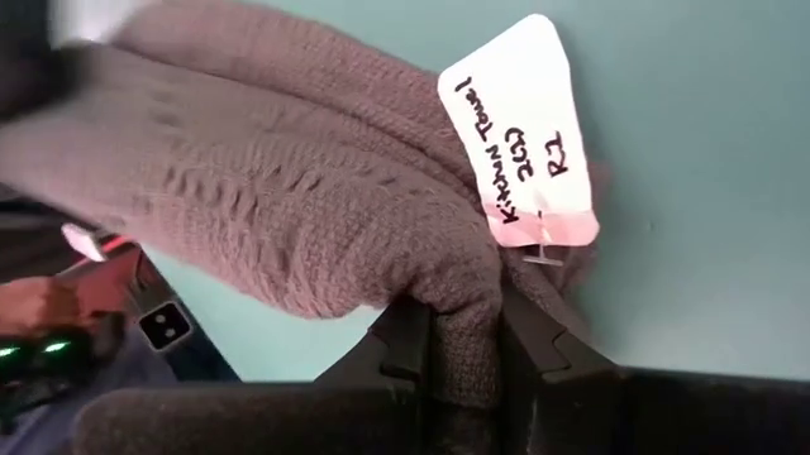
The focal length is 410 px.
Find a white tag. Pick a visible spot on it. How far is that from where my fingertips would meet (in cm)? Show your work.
Where the fingertips would meet: pixel (446, 299), depth ≈ 10.9 cm
White tag: pixel (544, 187), depth ≈ 10.0 cm
Ahead = object depth − fingertip depth = 10.0 − 10.9 = -0.9 cm
Right of the fingertips ≈ 2.3 cm
Down from the fingertips ≈ -2.9 cm
Straight-line distance = √(ahead² + right² + down²) = √((-0.9)² + 2.3² + (-2.9)²) = 3.8 cm
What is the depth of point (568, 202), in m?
0.098
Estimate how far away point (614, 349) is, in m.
0.121
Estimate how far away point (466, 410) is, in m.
0.081
